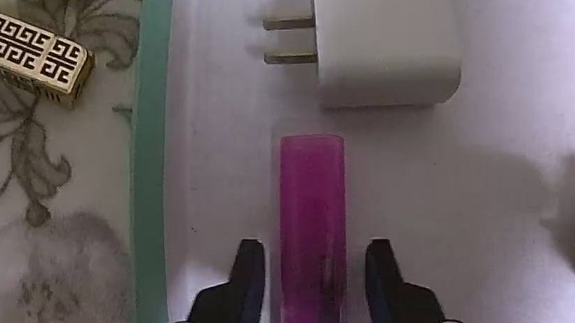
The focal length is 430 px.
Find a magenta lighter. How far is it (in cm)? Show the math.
Pixel: (311, 256)
Edges: (279, 265), (345, 265)
Apparent size = 345 - 279 = 66 px
True size ≈ 1.9 cm
Distance = focal length × true size / apparent size = 430 × 1.9 / 66 = 12.4 cm
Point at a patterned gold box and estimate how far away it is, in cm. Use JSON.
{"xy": [0, 45], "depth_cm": 12.1}
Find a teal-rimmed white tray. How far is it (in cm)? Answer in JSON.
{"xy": [155, 53], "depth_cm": 12.3}
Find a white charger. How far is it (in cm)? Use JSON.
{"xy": [387, 36], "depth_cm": 11.8}
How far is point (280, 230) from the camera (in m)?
0.133
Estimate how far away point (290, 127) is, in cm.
14.0
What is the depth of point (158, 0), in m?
0.125
